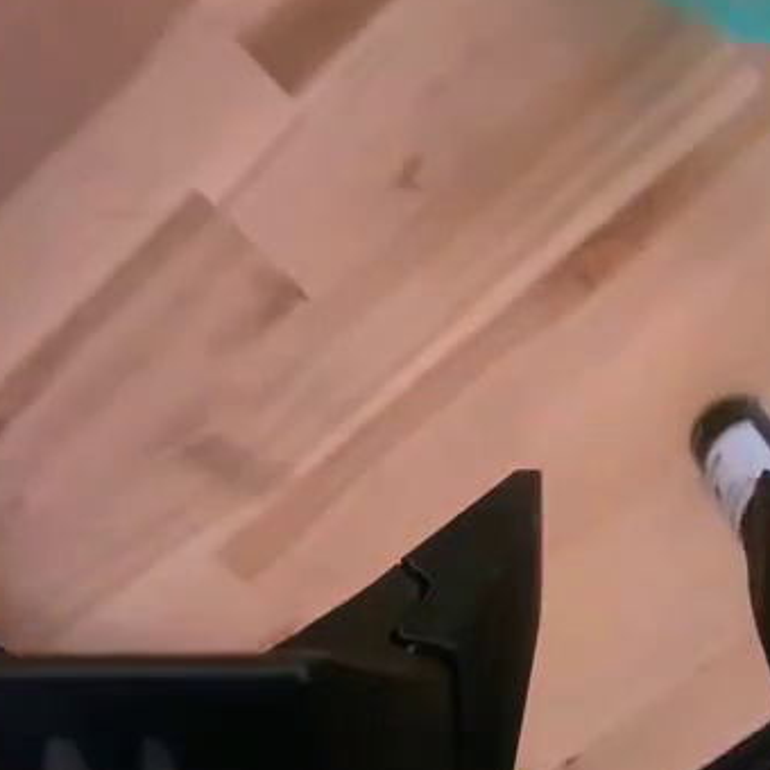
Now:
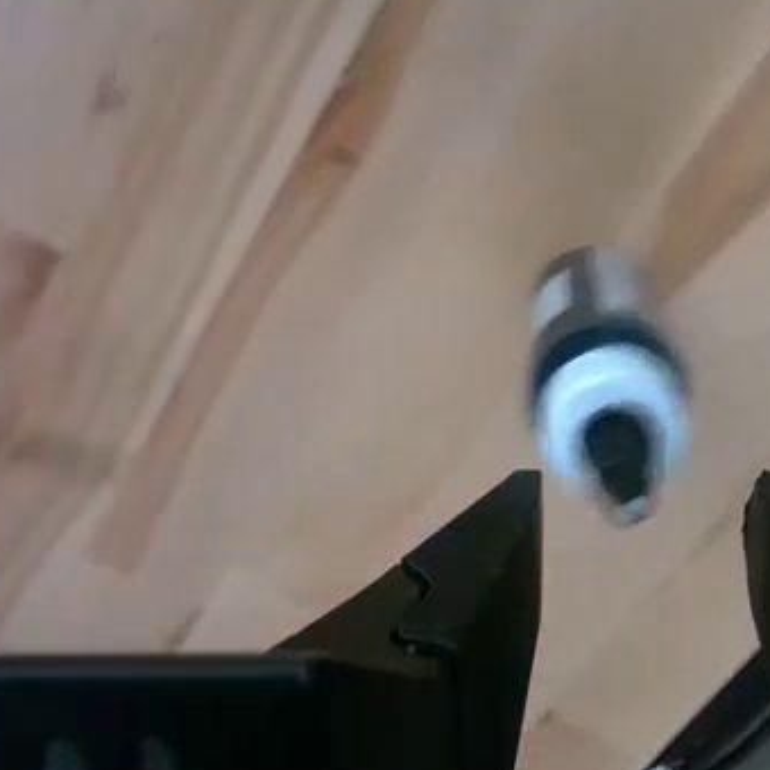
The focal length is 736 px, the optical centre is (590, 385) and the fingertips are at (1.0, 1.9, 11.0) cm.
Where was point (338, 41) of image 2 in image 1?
[622, 189]
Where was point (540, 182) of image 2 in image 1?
[734, 337]
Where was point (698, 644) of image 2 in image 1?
[725, 712]
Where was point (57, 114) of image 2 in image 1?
[359, 178]
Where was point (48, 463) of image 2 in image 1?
[210, 469]
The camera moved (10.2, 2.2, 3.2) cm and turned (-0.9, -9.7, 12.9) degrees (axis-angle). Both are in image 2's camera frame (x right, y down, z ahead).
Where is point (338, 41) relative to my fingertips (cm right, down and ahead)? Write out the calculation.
Match in image 1: (622, 189)
Lens distortion: small
Corrected for the turn = (622, 189) rotated by (0.9, 9.7, -12.9) degrees = (701, 157)
Parallax in x = 701 − 338 = 363 px
Pixels from centre = 701 − 590 = 111 px
Depth = (focal length × move right − pixels from centre × move ahead) ÷ parallax = (736 × 10.2 − 111 × 3.2) ÷ 363 = (7507.2 − 355.2) ÷ 363 = 7152 ÷ 363 = 19.7 cm
Right of the camera = (x − centre x) × depth ÷ focal length = (338 − 590) × 19.7 ÷ 736 = -6.7 cm
Down from the camera = (y − centre y) × depth ÷ focal length = (41 − 385) × 19.7 ÷ 736 = -9.2 cm
From the fingertips = (right, down, depth) − fingertips = (-6.7, -9.2, 19.7) − (1.0, 1.9, 11.0) = (-7.7, -11.1, 8.7) cm
Would closing now pinch that exact spot? no
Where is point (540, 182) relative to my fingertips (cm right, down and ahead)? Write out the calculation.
Match in image 1: (734, 337)
Lens distortion: small
Corrected for the turn = (734, 337) rotated by (0.9, 9.7, -12.9) degrees = (852, 276)
Parallax in x = 852 − 540 = 312 px
Pixels from centre = 852 − 590 = 262 px
Depth = (focal length × move right − pixels from centre × move ahead) ÷ parallax = (736 × 10.2 − 262 × 3.2) ÷ 312 = (7507.2 − 838.4) ÷ 312 = 6668.8 ÷ 312 = 21.4 cm
Right of the camera = (x − centre x) × depth ÷ focal length = (540 − 590) × 21.4 ÷ 736 = -1.5 cm
Down from the camera = (y − centre y) × depth ÷ focal length = (182 − 385) × 21.4 ÷ 736 = -5.9 cm
From the fingertips = (right, down, depth) − fingertips = (-1.5, -5.9, 21.4) − (1.0, 1.9, 11.0) = (-2.5, -7.8, 10.4) cm
Would closing now pinch that exact spot? no
